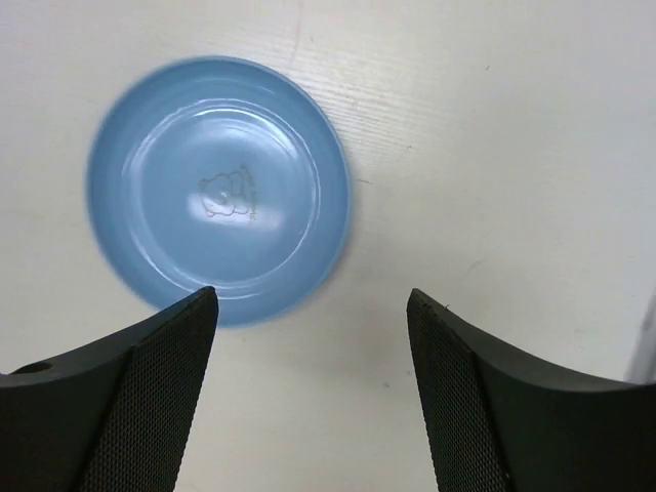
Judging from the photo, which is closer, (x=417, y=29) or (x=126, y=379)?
(x=126, y=379)

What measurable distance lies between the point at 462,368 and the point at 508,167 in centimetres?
25.9

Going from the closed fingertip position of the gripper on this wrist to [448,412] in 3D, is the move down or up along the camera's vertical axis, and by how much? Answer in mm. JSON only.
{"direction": "down", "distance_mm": 24}

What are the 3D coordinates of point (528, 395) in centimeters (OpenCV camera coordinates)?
(3.0, 2.2, 6.0)

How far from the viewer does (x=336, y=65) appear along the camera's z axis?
301 millimetres

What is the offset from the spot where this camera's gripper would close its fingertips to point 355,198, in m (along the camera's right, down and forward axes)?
(0.028, -0.059, 0.168)

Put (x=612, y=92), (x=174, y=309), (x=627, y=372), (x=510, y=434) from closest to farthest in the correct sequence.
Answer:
(x=510, y=434)
(x=174, y=309)
(x=612, y=92)
(x=627, y=372)

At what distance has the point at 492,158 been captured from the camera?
30.6 cm

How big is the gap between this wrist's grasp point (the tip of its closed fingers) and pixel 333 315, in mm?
191

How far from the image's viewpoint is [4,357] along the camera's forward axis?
1.199 ft

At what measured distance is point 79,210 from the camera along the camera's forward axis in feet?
1.099

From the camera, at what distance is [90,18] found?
30.6 centimetres

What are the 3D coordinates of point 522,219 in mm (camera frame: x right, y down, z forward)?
(152, -25, 312)

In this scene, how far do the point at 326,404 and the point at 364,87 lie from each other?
265 mm

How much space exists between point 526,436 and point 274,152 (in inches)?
11.06

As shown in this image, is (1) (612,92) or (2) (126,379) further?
(1) (612,92)

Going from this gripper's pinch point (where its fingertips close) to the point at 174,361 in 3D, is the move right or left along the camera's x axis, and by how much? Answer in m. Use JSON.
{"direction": "left", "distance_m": 0.036}

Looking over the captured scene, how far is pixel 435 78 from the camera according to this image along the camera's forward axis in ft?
0.978

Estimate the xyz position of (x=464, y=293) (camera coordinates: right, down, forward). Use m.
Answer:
(0.111, 0.034, 0.326)

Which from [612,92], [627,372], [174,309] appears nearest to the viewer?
[174,309]

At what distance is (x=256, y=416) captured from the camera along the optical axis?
0.359m

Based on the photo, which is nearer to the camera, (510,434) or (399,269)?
(510,434)

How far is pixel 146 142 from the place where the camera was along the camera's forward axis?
31.4 cm

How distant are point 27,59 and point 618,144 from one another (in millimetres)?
463

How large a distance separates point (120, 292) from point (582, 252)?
0.384 meters

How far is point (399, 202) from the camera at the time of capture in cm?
31.6

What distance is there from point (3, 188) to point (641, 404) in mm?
432
